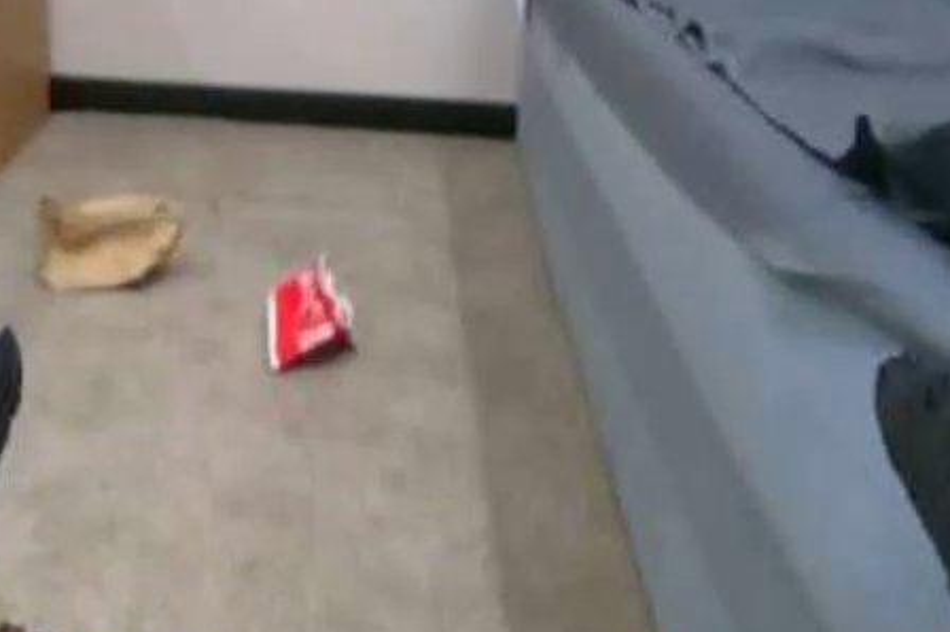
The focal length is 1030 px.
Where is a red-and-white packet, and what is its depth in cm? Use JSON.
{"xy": [310, 319], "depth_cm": 113.3}
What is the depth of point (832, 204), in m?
0.514
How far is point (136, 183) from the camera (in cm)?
153.5
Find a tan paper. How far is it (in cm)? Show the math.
Position in the image: (98, 244)
Edges: (41, 242), (179, 242)
Size in the image = 179 - 41 = 138 px
Actual size ≈ 16.6 cm
Depth = focal length · actual size / size in the image = 1030 · 16.6 / 138 = 123.9 cm
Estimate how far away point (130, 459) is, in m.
0.943
